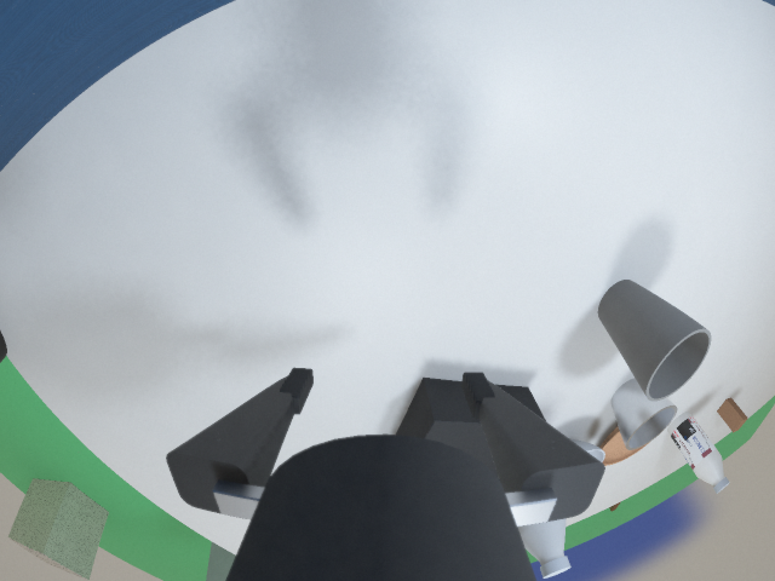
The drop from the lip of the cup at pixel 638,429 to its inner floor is 64 millimeters.
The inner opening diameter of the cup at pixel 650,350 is 70 millimeters.
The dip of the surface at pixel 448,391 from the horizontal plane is 90 deg.
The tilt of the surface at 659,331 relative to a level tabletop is 84 deg.
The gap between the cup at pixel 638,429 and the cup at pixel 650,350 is 97 millimeters.
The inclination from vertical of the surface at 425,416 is 0 deg.
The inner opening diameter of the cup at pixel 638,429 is 72 millimeters.
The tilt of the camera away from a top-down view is 31 deg.
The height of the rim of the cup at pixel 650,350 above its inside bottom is 91 millimeters.
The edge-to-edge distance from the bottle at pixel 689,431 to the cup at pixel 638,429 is 205 millimeters.
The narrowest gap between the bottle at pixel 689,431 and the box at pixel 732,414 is 155 millimeters.
